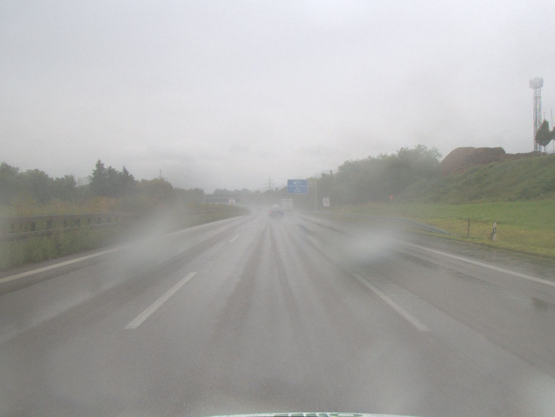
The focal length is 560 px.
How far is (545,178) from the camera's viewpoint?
206 ft

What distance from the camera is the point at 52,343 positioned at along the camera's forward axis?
6352mm

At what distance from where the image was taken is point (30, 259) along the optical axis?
15081mm

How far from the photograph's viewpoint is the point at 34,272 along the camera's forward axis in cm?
1295

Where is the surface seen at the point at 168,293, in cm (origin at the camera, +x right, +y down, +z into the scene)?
(-196, 145, 1011)

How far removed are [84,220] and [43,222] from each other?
2.96 meters

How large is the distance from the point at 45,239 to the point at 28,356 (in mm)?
10853

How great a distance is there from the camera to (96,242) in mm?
19954

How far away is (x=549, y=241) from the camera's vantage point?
2443cm

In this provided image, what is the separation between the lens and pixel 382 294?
10.1m

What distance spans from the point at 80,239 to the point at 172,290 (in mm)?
9741

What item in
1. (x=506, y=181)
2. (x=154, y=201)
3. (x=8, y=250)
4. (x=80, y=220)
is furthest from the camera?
(x=506, y=181)

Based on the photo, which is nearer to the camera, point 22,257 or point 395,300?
point 395,300

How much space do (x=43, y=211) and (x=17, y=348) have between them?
13.8 meters

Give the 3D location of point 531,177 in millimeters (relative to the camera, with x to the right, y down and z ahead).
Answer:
(32981, -3891, 72161)

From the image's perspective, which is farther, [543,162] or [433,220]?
[543,162]

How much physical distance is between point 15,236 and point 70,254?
302 centimetres

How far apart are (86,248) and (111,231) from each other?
10.5 ft

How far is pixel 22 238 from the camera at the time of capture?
49.9 ft

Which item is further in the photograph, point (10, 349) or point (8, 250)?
point (8, 250)

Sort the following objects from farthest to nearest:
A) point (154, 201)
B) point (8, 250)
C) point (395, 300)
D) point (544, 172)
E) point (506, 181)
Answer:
1. point (506, 181)
2. point (544, 172)
3. point (154, 201)
4. point (8, 250)
5. point (395, 300)

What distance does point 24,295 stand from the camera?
9.91m

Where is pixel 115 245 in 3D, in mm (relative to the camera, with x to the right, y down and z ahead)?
(-6221, 1363, 21639)
